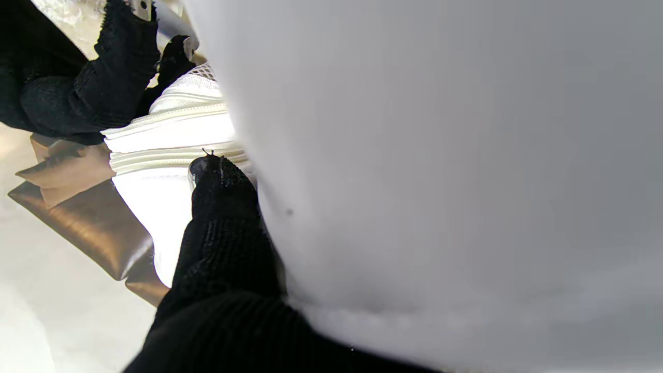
Input: What is the depth value of the surface at <73, 331>?
Output: ~0.415 metres
Input: How long would a straight line from the surface at <102, 129> to the surface at <115, 89> be?
Output: ~0.025 metres
Input: Does the surface at <114, 311> lie farther from the camera than the surface at <82, 203>? True or false?
Output: False
Input: Okay, the surface at <85, 211> versus the surface at <24, 108>: which one's closer to the camera?
Output: The surface at <24, 108>
Input: Distance of the surface at <115, 89> from the lens?
Output: ~0.120 metres
Input: How far away does the surface at <102, 129> sit from the point where this was shot?
Output: ~0.133 metres
